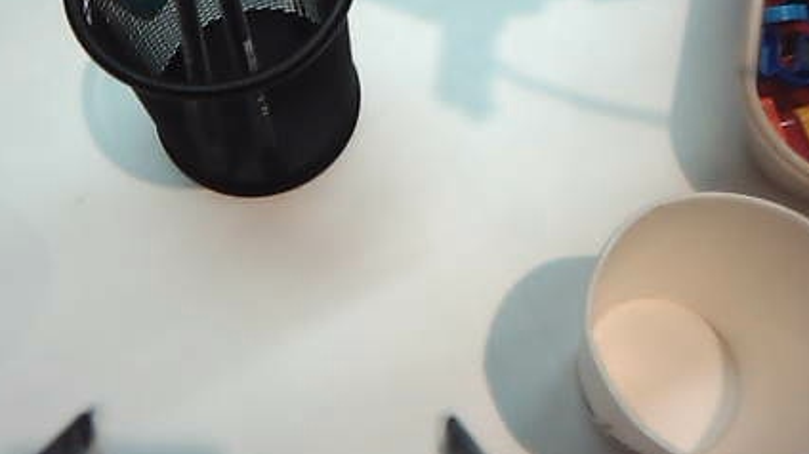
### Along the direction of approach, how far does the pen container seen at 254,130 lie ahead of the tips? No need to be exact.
0.20 meters

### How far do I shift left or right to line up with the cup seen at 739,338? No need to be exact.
right 0.14 meters

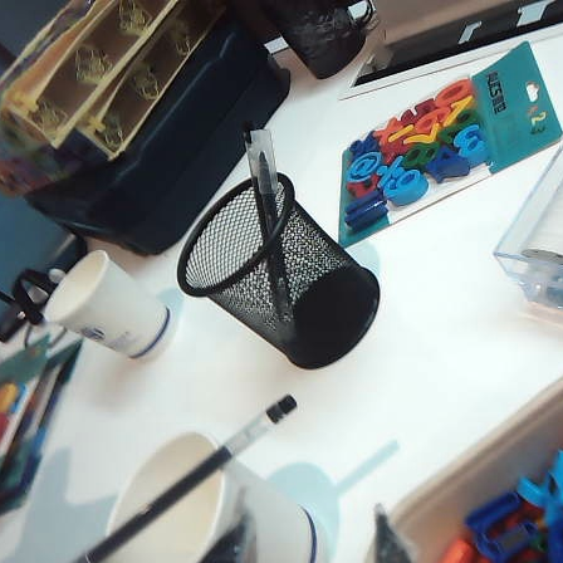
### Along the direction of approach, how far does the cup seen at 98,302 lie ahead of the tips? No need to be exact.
0.32 meters

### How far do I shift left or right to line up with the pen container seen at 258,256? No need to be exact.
left 0.05 meters

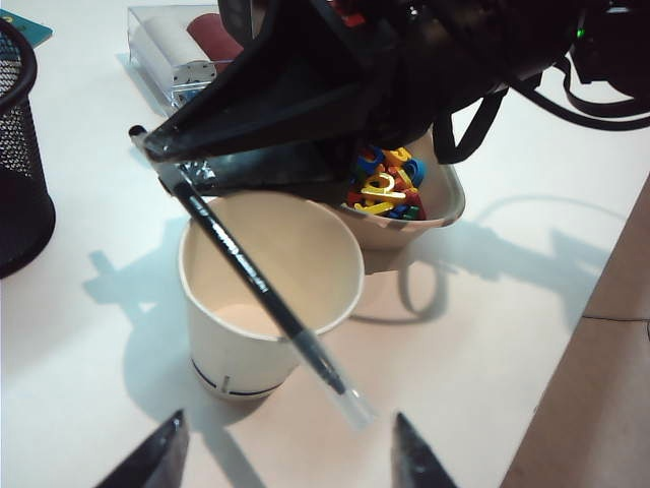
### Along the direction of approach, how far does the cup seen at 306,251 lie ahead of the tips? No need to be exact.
0.13 meters

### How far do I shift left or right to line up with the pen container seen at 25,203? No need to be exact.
left 0.14 meters

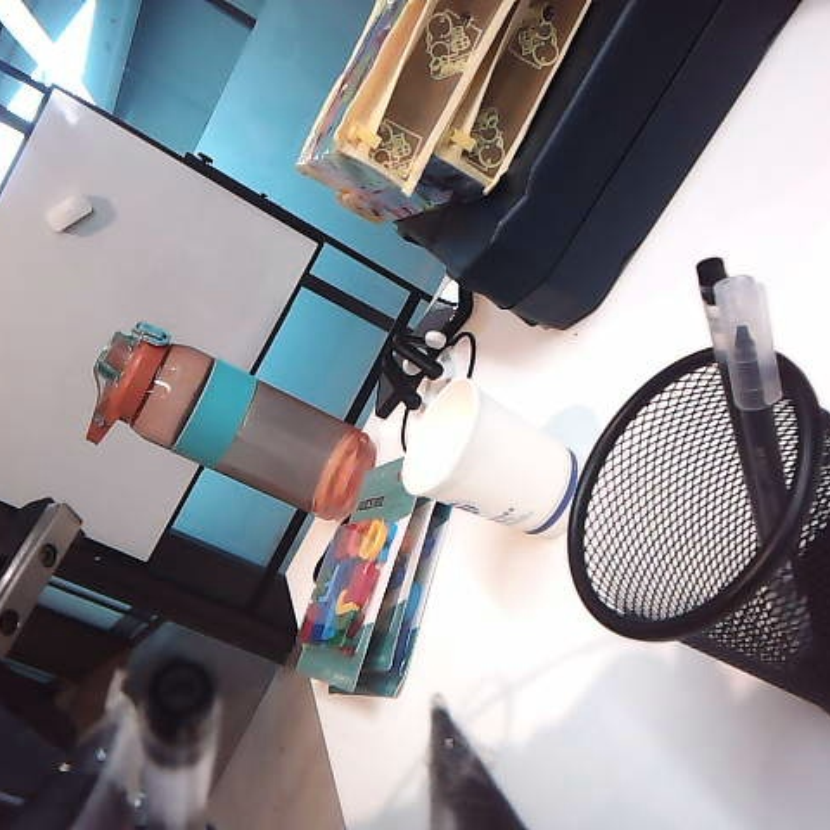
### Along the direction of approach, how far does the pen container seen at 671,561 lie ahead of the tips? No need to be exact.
0.13 meters

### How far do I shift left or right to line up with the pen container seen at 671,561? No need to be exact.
right 0.11 meters

